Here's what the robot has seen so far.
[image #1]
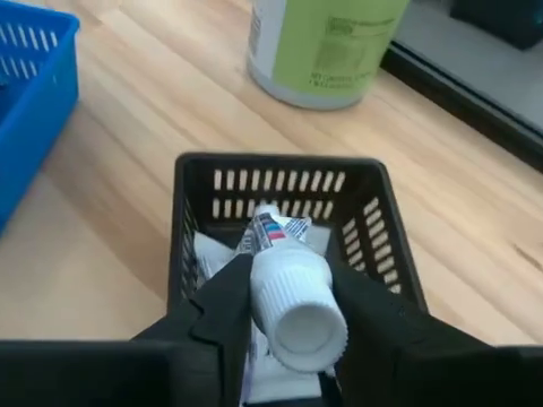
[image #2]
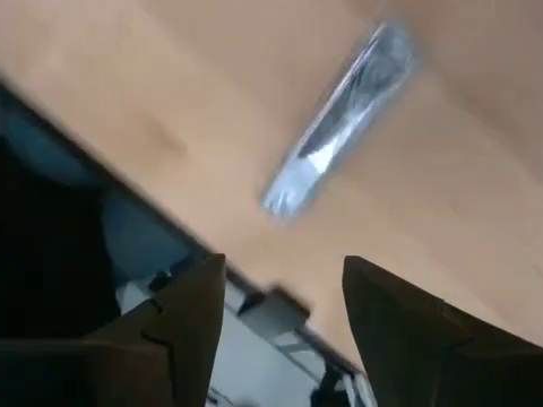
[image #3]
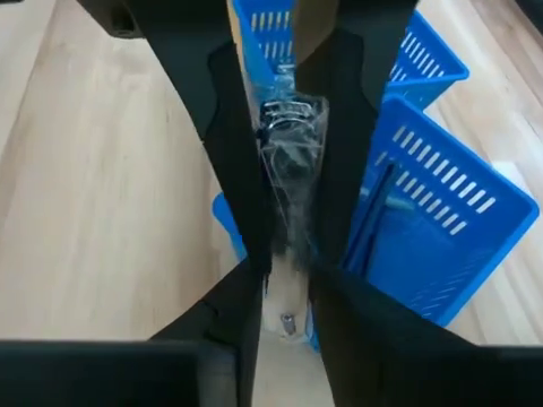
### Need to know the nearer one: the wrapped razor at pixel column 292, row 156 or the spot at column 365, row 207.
The wrapped razor at pixel column 292, row 156 is the nearer one.

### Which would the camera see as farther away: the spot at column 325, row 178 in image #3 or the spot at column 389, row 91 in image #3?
Farther: the spot at column 389, row 91 in image #3

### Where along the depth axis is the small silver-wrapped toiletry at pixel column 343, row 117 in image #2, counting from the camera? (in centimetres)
It's 12.0 centimetres away.

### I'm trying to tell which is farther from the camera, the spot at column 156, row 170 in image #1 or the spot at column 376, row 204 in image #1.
The spot at column 156, row 170 in image #1 is further away.

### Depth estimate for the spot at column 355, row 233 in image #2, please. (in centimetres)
About 15.3 centimetres.

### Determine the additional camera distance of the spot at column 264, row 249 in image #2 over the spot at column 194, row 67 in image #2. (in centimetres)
Looks like 5.7 centimetres.

